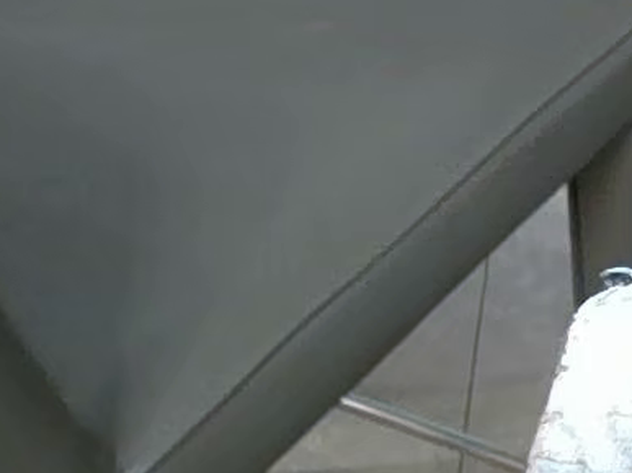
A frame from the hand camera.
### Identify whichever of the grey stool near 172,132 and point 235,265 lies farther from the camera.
grey stool near 172,132

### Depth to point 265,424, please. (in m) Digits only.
0.327

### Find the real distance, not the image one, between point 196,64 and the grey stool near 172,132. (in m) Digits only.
0.060

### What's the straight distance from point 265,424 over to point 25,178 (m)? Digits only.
0.143

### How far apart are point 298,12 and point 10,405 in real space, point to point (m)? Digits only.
0.305

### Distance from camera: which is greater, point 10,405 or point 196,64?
point 196,64

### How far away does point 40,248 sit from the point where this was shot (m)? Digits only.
0.378

